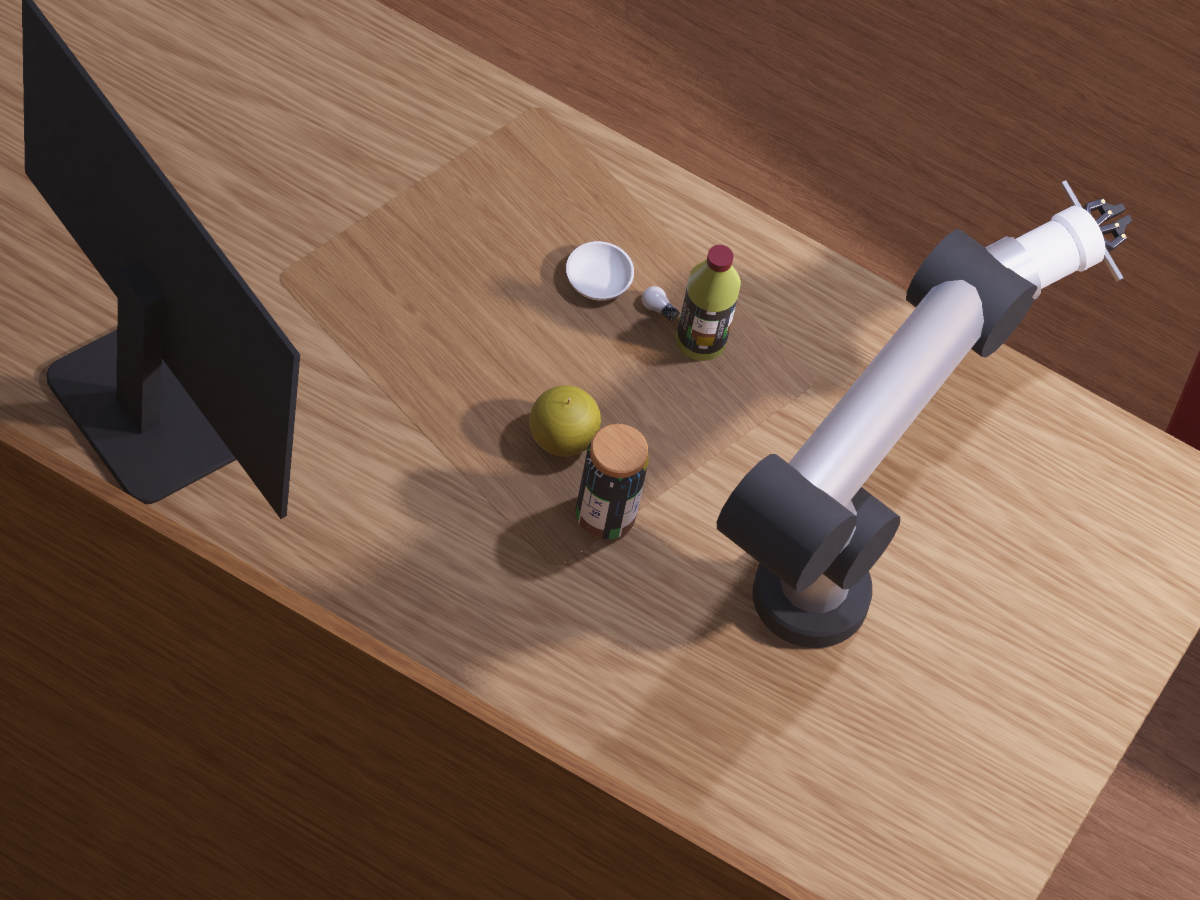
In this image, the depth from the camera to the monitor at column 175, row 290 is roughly 4.65 m.
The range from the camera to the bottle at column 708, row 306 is 4.95 m.
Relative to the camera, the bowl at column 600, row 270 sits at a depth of 5.10 m.
